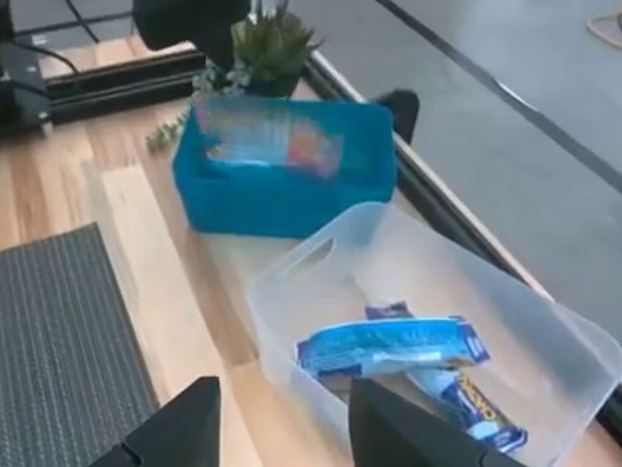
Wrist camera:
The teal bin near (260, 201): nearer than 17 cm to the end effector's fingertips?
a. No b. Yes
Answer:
a
